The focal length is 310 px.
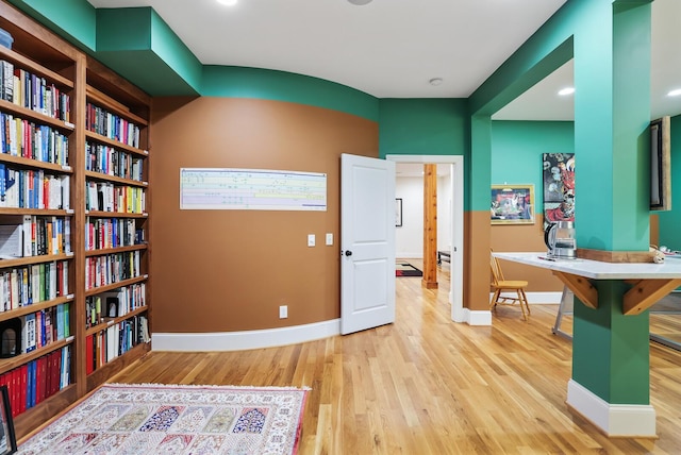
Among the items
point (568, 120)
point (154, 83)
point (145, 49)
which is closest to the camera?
point (145, 49)

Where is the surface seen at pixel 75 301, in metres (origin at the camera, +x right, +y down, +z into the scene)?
(-1.82, 0.51, 2.14)

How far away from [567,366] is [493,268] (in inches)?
74.2

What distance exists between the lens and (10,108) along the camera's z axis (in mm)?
1730

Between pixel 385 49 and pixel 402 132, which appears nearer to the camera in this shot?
pixel 385 49

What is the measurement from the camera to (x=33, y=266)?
192 cm

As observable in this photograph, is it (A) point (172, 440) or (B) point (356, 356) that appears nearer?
(A) point (172, 440)

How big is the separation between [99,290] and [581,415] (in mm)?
3482

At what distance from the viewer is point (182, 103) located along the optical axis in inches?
120

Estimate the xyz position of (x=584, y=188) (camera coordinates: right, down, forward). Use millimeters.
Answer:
(1565, -249, 1999)

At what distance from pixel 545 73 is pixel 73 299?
160 inches

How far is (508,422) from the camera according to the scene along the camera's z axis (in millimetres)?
1934

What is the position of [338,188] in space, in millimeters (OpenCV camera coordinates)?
(-18, -434, 3484)

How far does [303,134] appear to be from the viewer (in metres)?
3.30

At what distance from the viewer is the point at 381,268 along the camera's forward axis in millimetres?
3744

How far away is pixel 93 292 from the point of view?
2332 mm

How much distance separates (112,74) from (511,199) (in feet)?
16.7

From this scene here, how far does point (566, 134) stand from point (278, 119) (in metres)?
4.40

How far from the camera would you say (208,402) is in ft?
7.02

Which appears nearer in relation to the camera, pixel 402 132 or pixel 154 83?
pixel 154 83

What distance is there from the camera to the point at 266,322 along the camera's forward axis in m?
3.14

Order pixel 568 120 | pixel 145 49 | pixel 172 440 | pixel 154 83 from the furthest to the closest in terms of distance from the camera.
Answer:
pixel 568 120
pixel 154 83
pixel 145 49
pixel 172 440

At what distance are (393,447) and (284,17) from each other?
2.95m
